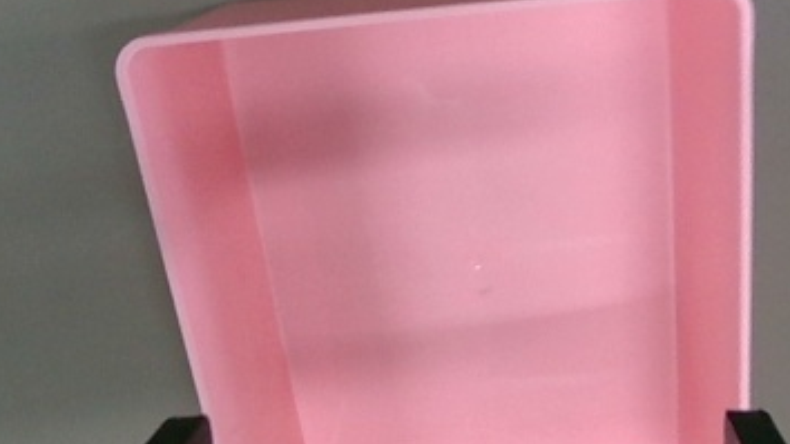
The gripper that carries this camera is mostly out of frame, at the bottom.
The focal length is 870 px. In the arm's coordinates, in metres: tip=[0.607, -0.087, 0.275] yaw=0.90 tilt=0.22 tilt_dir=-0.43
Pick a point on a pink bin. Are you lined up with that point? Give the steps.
Pink bin: pixel (480, 268)
Spot straight below the gripper: (468, 53)
Error right in the picture ≈ 0.002 m
Error up in the picture ≈ -0.121 m
Picture right, in the arm's axes = (cos(yaw), sin(yaw)) = (cos(0.90), sin(0.90)) = (0.622, 0.783)
Picture up, in the arm's axes = (-sin(yaw), cos(yaw)) = (-0.783, 0.622)
Move = error right × picture right + error up × picture up = 0.002 × (0.622, 0.783) + (-0.121) × (-0.783, 0.622) = (0.096, -0.074) m
Target = tip + move = (0.607, -0.087) + (0.096, -0.074) = (0.703, -0.161) m
Length of the move = √(0.096² + (-0.074)²) = 0.121 m
Lined up (within 0.02 m)? 0.121 ≥ 0.02, so no
